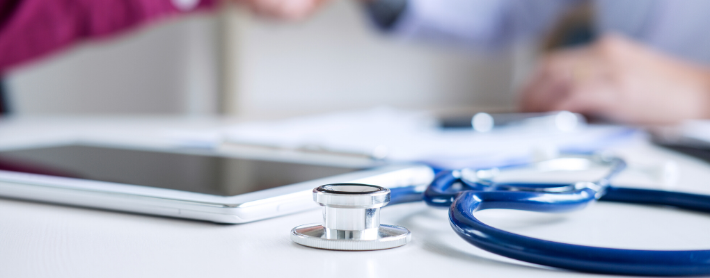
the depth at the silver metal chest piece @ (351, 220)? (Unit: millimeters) Maybe 321mm.
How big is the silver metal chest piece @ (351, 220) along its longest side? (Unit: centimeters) Somewhere around 4.5cm.
